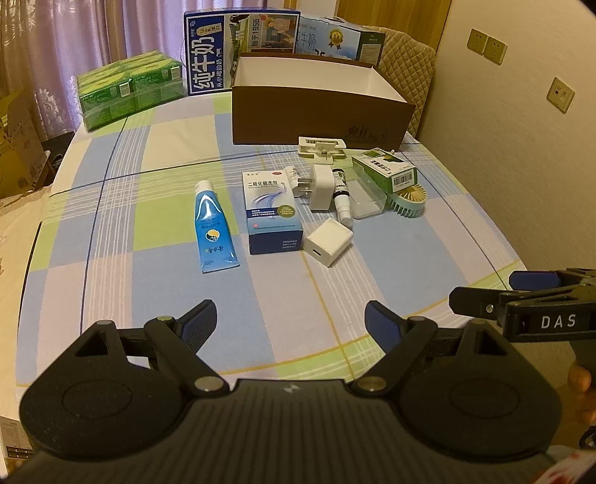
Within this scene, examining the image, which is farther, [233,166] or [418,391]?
[233,166]

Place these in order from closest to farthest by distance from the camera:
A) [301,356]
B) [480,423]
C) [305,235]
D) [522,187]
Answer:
[480,423] → [301,356] → [305,235] → [522,187]

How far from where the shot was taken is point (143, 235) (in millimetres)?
320

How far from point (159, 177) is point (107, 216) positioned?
104mm

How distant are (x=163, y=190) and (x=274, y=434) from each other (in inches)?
15.47

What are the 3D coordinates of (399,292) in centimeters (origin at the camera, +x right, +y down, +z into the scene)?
(12.6, 6.6, 30.8)

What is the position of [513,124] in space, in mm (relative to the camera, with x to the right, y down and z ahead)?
(779, -398, 684)

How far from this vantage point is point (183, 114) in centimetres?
51.5

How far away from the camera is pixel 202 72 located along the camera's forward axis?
53.8 cm

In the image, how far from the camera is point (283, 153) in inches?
17.78

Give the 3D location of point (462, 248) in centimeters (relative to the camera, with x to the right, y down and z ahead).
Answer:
(25.8, 1.8, 36.5)

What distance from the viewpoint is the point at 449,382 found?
0.054 m

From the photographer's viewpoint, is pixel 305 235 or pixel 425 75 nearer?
pixel 305 235

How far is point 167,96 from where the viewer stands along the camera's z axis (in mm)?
529

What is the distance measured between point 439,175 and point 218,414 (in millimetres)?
547

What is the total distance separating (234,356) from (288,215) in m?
0.164

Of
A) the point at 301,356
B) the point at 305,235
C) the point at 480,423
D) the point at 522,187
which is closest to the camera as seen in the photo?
the point at 480,423

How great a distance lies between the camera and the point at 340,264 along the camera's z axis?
1.072 ft

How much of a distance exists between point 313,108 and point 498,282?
1.287 feet

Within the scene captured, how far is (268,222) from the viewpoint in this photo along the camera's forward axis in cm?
30.6

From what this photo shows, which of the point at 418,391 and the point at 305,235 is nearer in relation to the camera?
the point at 418,391

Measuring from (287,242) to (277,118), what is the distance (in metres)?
0.222

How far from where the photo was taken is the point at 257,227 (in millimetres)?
299
